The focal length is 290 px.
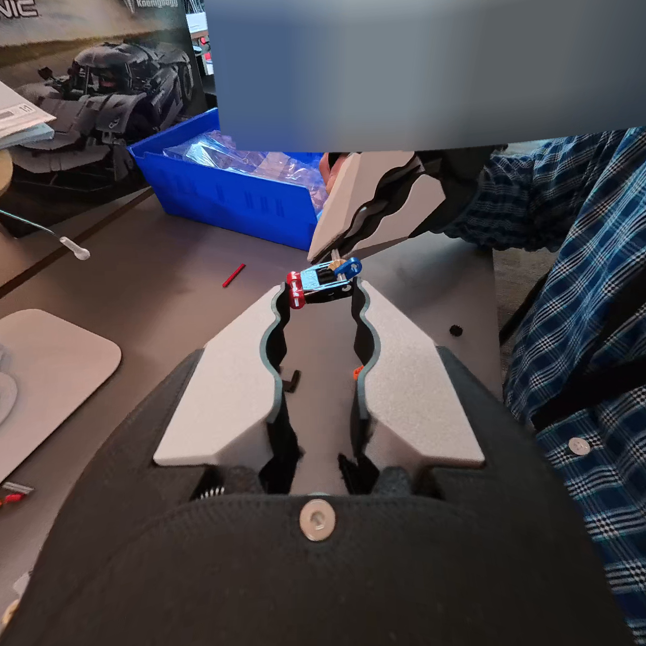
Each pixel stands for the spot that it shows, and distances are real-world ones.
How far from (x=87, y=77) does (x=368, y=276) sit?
48.4cm

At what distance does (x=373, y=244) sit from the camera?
0.175m

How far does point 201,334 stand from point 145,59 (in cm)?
45.7

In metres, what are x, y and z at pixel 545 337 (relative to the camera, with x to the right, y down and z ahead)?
(0.190, 0.011, 0.254)

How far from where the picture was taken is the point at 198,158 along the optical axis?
1.427 feet

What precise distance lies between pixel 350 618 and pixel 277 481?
217 millimetres

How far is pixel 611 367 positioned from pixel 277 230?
370 millimetres

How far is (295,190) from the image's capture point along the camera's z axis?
345 millimetres

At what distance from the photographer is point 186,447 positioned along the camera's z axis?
65 millimetres

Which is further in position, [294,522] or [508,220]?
[508,220]

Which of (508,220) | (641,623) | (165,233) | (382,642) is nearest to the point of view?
(382,642)

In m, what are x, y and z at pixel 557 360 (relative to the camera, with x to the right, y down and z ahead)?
(0.186, 0.029, 0.237)

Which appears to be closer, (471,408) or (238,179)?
(471,408)

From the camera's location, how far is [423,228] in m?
0.191

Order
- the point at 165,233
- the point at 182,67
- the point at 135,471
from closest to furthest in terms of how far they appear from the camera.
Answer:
the point at 135,471, the point at 165,233, the point at 182,67

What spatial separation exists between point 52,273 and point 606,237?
0.593 metres

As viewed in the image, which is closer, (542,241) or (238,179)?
(238,179)

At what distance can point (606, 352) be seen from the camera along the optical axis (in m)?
0.194

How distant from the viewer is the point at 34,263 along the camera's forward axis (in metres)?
0.396

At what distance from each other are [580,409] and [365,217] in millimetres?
191

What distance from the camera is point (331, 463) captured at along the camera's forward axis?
24.8 cm

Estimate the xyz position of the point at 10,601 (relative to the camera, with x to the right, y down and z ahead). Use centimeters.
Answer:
(-20.1, 17.8, 19.1)

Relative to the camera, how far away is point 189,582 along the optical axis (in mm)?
43
